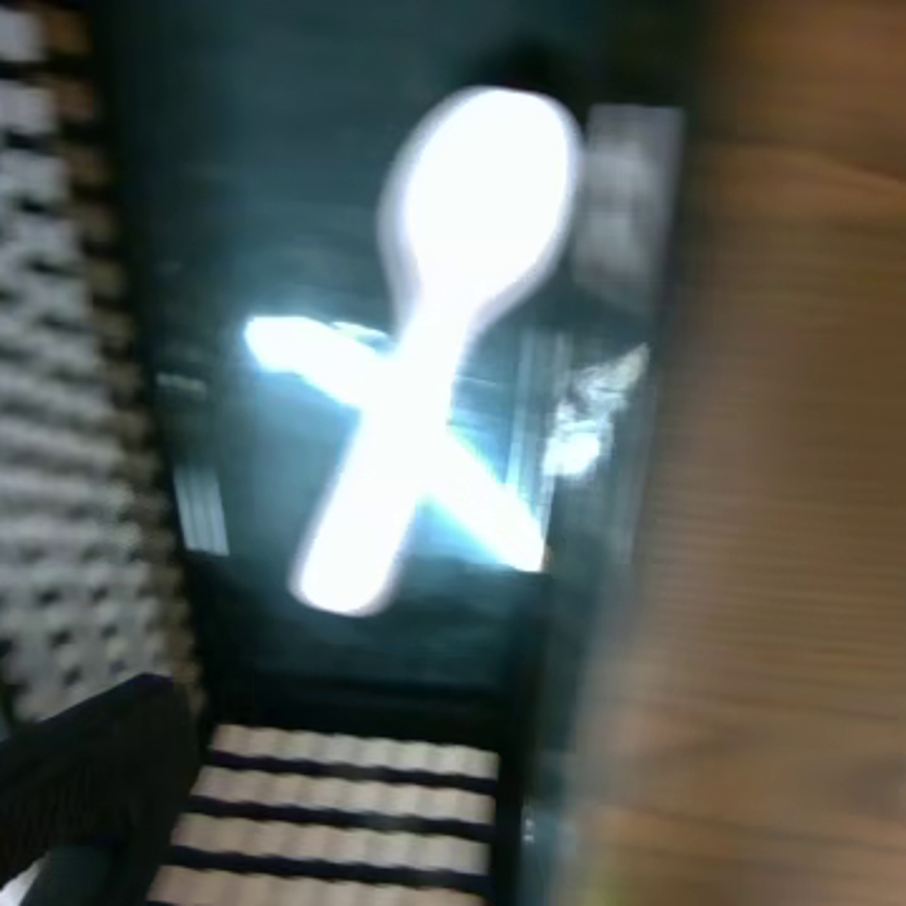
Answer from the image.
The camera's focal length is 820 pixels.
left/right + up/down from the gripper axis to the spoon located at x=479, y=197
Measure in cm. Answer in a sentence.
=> The gripper should go 2.1 cm to the left and 4.7 cm up.
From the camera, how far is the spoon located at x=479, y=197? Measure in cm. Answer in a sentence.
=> Measured from the camera, the spoon located at x=479, y=197 is 18.1 cm away.
